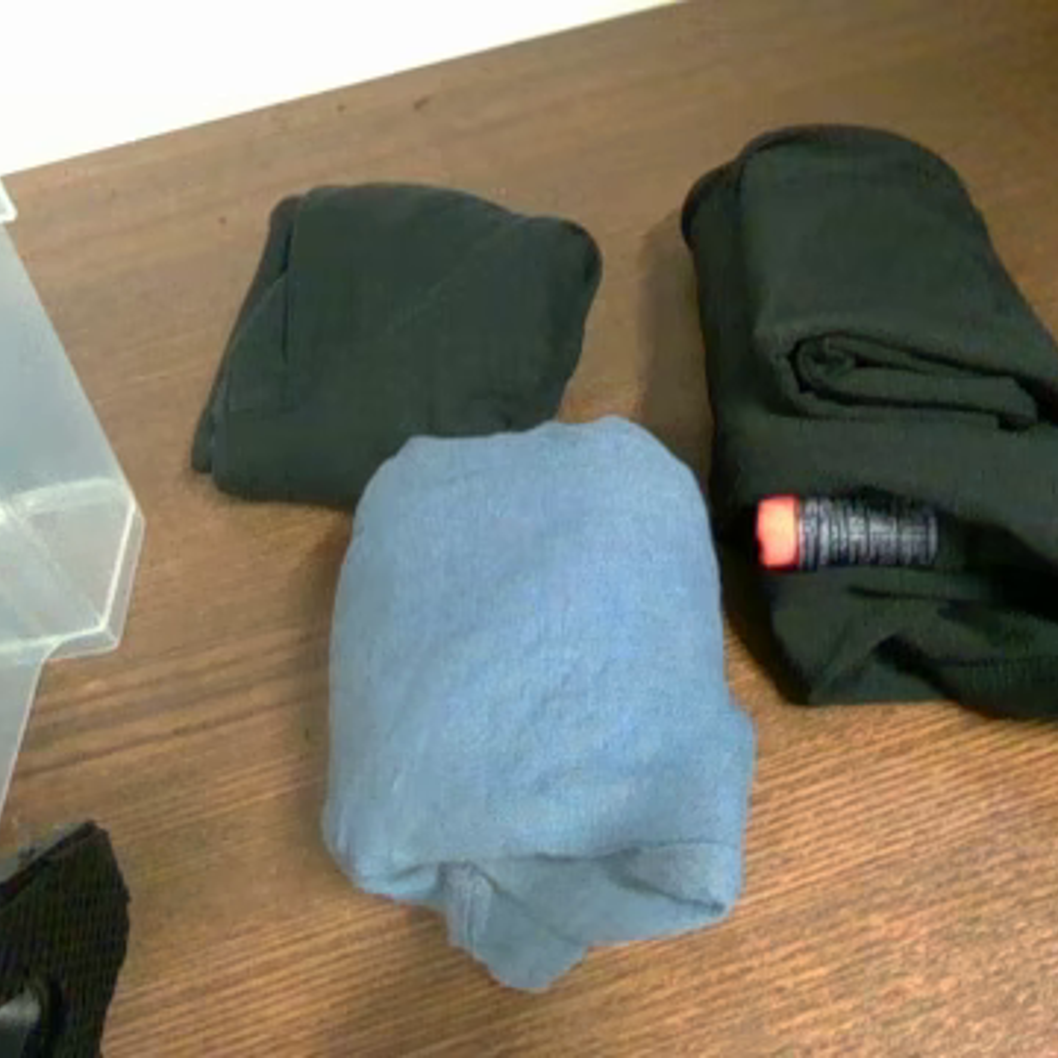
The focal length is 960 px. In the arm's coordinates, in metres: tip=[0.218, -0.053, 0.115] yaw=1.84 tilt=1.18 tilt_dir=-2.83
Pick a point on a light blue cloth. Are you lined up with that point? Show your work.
Light blue cloth: at (539, 759)
Where the gripper would land if lowered straight down: below the picture
Gap right in the picture: about -0.014 m
Gap up in the picture: about 0.053 m
Picture right, in the arm's axes = (cos(yaw), sin(yaw)) = (cos(1.84), sin(1.84)) = (-0.266, 0.964)
Picture up, in the arm's axes = (-sin(yaw), cos(yaw)) = (-0.964, -0.266)
Move = gap right * picture right + gap up * picture up = -0.014 * (-0.266, 0.964) + 0.053 * (-0.964, -0.266) = (-0.047, -0.028) m
New position = tip + move = (0.218, -0.053) + (-0.047, -0.028) = (0.171, -0.081) m
Distance to move = sqrt((-0.047)^2 + (-0.028)^2) = 0.055 m
Lined up (within 0.02 m)? 0.055 >= 0.02, so no
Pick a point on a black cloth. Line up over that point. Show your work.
Black cloth: at (897, 392)
Where the gripper would land if lowered straight down: below the picture
Gap right in the picture: about 0.078 m
Gap up in the picture: about 0.163 m
Picture right, in the arm's axes = (cos(yaw), sin(yaw)) = (cos(1.84), sin(1.84)) = (-0.266, 0.964)
Picture up, in the arm's axes = (-sin(yaw), cos(yaw)) = (-0.964, -0.266)
Move = gap right * picture right + gap up * picture up = 0.078 * (-0.266, 0.964) + 0.163 * (-0.964, -0.266) = (-0.178, 0.032) m
New position = tip + move = (0.218, -0.053) + (-0.178, 0.032) = (0.040, -0.021) m
Distance to move = sqrt((-0.178)^2 + 0.032^2) = 0.181 m
Lined up to begin with (within 0.02 m)? 0.181 >= 0.02, so no
